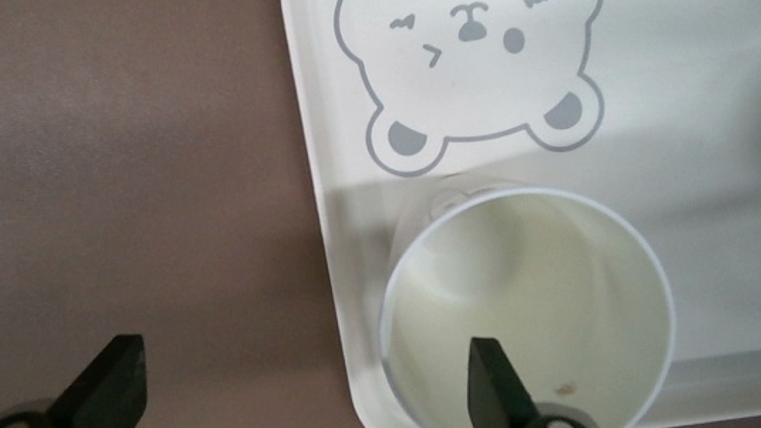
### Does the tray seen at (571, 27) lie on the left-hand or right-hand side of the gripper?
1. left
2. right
2. right

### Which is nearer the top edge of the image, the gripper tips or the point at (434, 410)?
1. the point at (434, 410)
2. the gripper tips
2. the gripper tips

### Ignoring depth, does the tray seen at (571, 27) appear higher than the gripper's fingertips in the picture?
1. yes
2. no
1. yes

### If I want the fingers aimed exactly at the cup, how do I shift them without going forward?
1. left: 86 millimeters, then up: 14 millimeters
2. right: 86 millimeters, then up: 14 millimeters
2. right: 86 millimeters, then up: 14 millimeters

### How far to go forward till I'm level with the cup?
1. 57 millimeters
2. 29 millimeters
1. 57 millimeters

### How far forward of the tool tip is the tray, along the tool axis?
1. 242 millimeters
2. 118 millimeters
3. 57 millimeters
3. 57 millimeters

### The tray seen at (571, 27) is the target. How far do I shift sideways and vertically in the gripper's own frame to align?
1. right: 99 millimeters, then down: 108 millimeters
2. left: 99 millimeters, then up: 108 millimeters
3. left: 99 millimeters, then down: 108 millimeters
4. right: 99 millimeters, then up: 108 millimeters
4. right: 99 millimeters, then up: 108 millimeters

